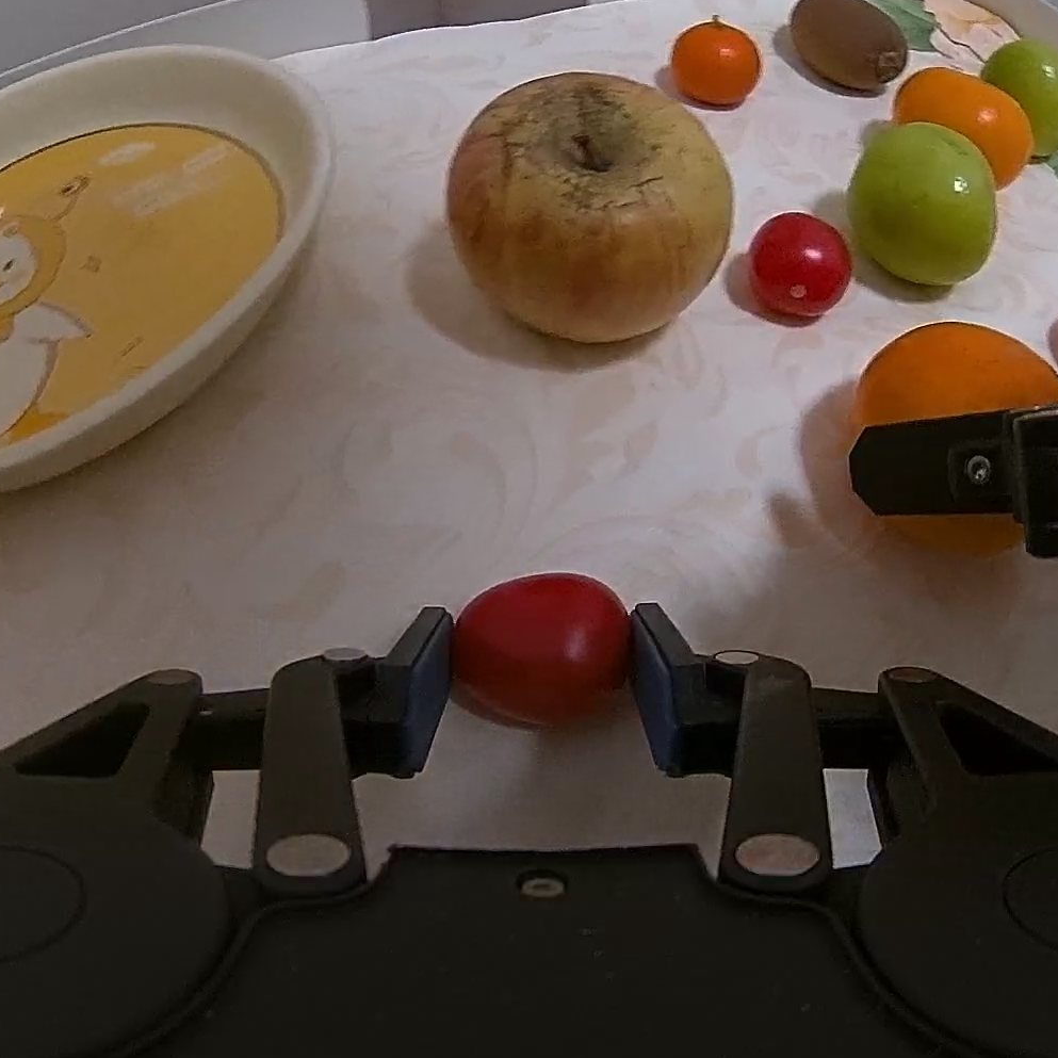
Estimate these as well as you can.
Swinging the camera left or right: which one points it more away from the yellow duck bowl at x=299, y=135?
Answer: right
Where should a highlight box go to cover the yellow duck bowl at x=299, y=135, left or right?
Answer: left
